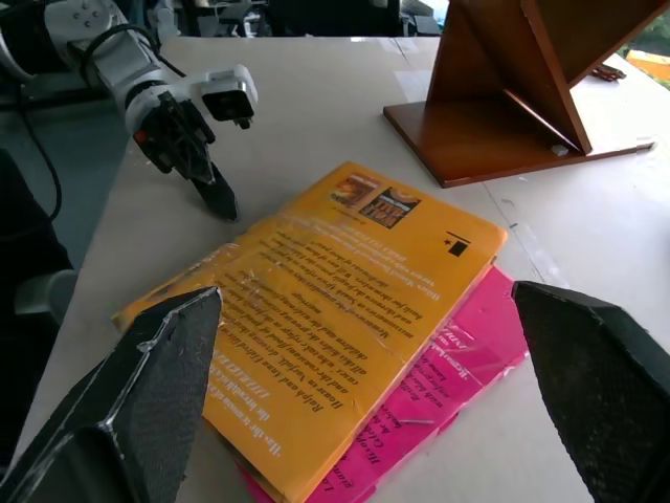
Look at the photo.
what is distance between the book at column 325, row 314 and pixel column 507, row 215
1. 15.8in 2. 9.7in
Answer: 2
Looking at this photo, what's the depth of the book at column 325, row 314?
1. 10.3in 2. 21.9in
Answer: 1
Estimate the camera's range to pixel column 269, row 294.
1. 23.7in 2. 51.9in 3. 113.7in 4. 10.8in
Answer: 4
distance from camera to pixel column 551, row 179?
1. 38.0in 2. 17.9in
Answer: 2
